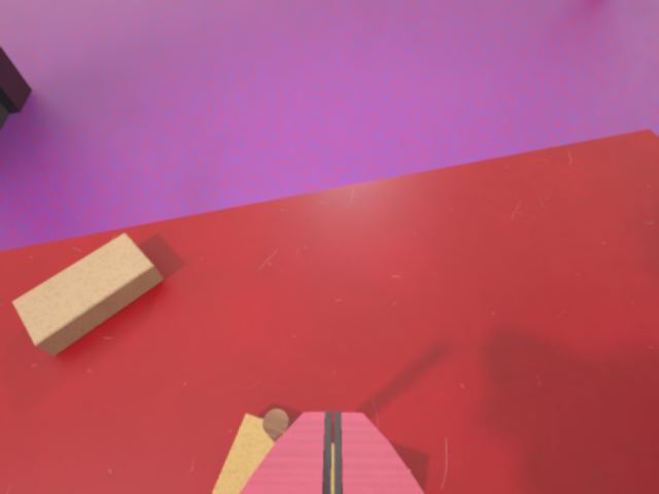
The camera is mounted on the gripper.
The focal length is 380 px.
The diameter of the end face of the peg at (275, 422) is 0.7 centimeters.
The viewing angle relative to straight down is 38 deg.
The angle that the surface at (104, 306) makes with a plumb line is 1 deg.
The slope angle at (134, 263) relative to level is 0 deg.
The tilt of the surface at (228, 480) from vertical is 90 deg.
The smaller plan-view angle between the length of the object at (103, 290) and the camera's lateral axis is 45 deg.
